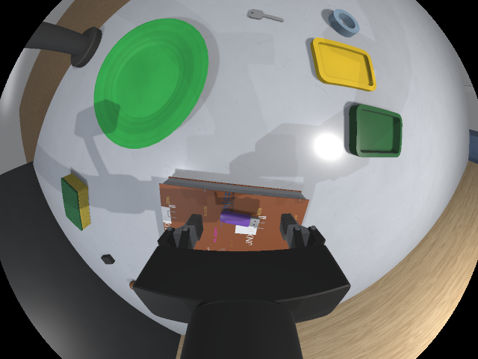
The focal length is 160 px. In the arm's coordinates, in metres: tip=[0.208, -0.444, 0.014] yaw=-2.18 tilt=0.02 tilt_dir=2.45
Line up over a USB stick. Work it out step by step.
USB stick: at (239, 219)
Going straight down, the gripper lands at: (241, 206)
Error right in the image ≈ -0.002 m
Error up in the image ≈ -0.013 m
Image right, in the arm's axes = (cos(yaw), sin(yaw)) = (cos(-2.18), sin(-2.18)) = (-0.572, -0.820)
Image up, in the arm's axes = (-sin(yaw), cos(yaw)) = (0.820, -0.572)
Move = error right * image right + error up * image up = -0.002 * (-0.572, -0.820) + (-0.013) * (0.820, -0.572) = (-0.010, 0.009) m
New position = tip + move = (0.208, -0.444) + (-0.010, 0.009) = (0.198, -0.435) m
Distance to move = sqrt((-0.010)^2 + 0.009^2) = 0.013 m
Already lined up (within 0.02 m)? 0.013 < 0.02, so yes
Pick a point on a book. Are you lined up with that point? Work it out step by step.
Book: at (232, 200)
Going straight down, the gripper lands at: (241, 206)
Error right in the image ≈ -0.010 m
Error up in the image ≈ 0.009 m
Image right, in the arm's axes = (cos(yaw), sin(yaw)) = (cos(-2.18), sin(-2.18)) = (-0.572, -0.820)
Image up, in the arm's axes = (-sin(yaw), cos(yaw)) = (0.820, -0.572)
Move = error right * image right + error up * image up = -0.010 * (-0.572, -0.820) + 0.009 * (0.820, -0.572) = (0.013, 0.003) m
New position = tip + move = (0.208, -0.444) + (0.013, 0.003) = (0.221, -0.441) m
Distance to move = sqrt(0.013^2 + 0.003^2) = 0.013 m
Lined up (within 0.02 m)? 0.013 < 0.02, so yes
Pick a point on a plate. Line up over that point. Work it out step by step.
Plate: at (150, 82)
Going straight down, the gripper lands at: (241, 206)
Error right in the image ≈ -0.122 m
Error up in the image ≈ 0.165 m
Image right, in the arm's axes = (cos(yaw), sin(yaw)) = (cos(-2.18), sin(-2.18)) = (-0.572, -0.820)
Image up, in the arm's axes = (-sin(yaw), cos(yaw)) = (0.820, -0.572)
Move = error right * image right + error up * image up = -0.122 * (-0.572, -0.820) + 0.165 * (0.820, -0.572) = (0.205, 0.006) m
New position = tip + move = (0.208, -0.444) + (0.205, 0.006) = (0.413, -0.438) m
Distance to move = sqrt(0.205^2 + 0.006^2) = 0.205 m
Already lined up (within 0.02 m)? 0.205 >= 0.02, so no
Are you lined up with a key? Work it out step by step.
Key: at (261, 14)
Going straight down, the gripper lands at: (241, 206)
Error right in the image ≈ 0.030 m
Error up in the image ≈ 0.263 m
Image right, in the arm's axes = (cos(yaw), sin(yaw)) = (cos(-2.18), sin(-2.18)) = (-0.572, -0.820)
Image up, in the arm's axes = (-sin(yaw), cos(yaw)) = (0.820, -0.572)
Move = error right * image right + error up * image up = 0.030 * (-0.572, -0.820) + 0.263 * (0.820, -0.572) = (0.198, -0.175) m
New position = tip + move = (0.208, -0.444) + (0.198, -0.175) = (0.406, -0.619) m
Distance to move = sqrt(0.198^2 + (-0.175)^2) = 0.264 m
Lined up (within 0.02 m)? 0.264 >= 0.02, so no
